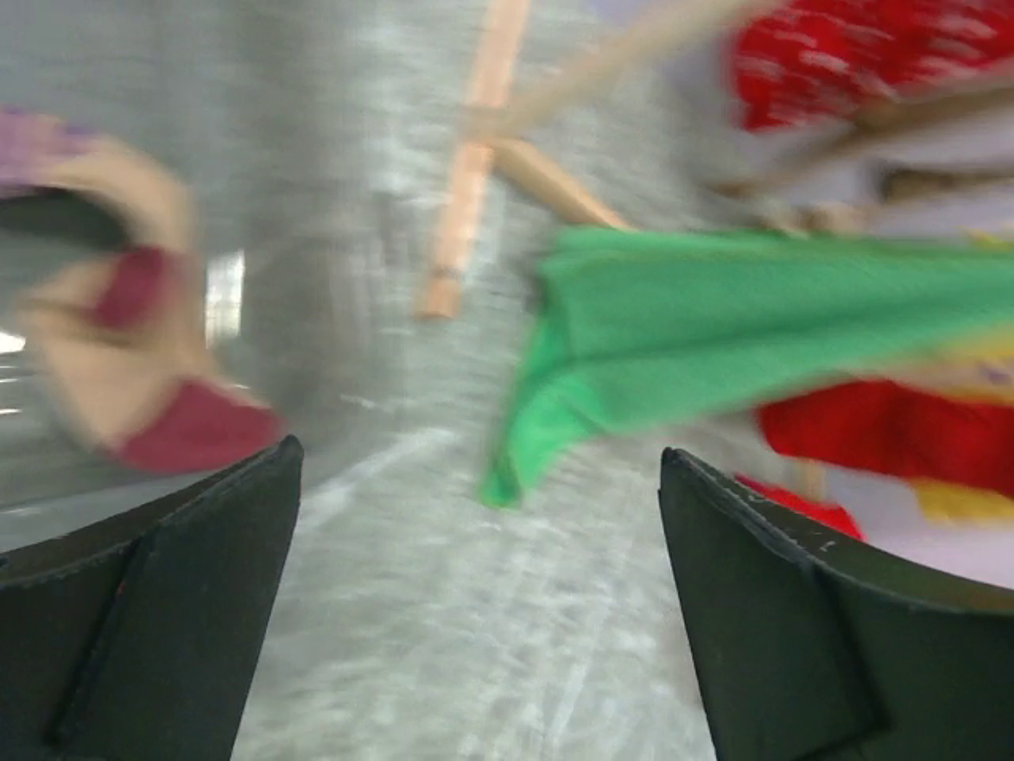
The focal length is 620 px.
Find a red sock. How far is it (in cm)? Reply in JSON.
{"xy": [878, 427], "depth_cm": 46.8}
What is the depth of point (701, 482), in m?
0.119
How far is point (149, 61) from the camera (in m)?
0.302
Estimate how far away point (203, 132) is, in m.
0.318
